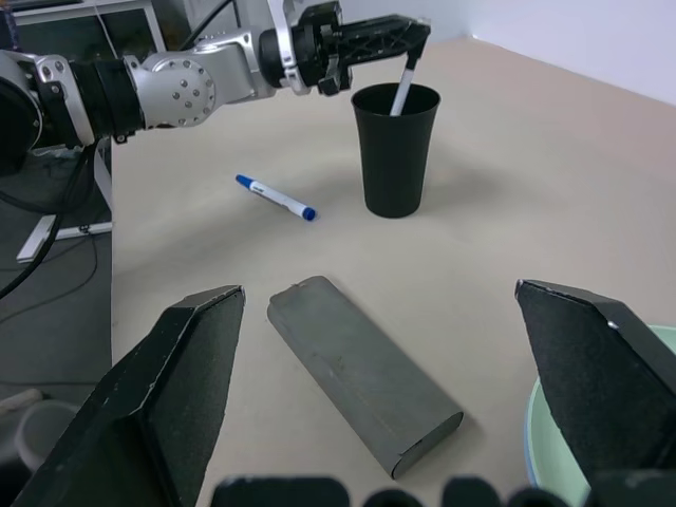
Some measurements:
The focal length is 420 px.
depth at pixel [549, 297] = 9 centimeters.
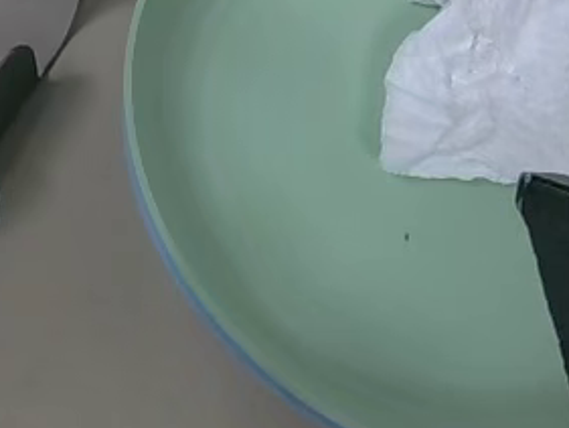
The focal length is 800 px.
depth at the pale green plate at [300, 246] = 21 centimeters.
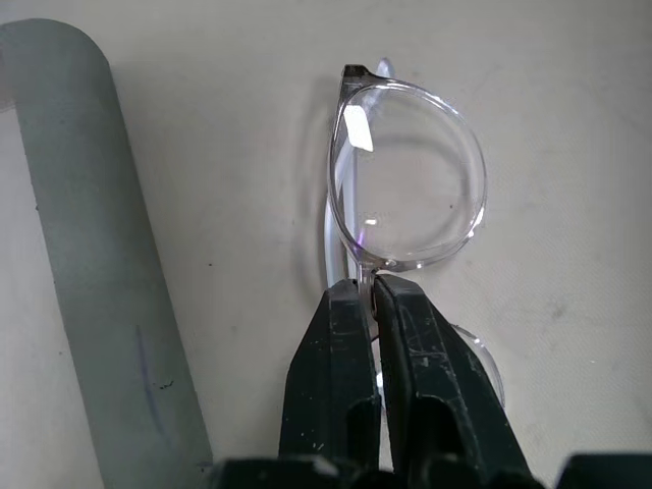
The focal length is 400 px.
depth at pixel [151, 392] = 10 centimeters.
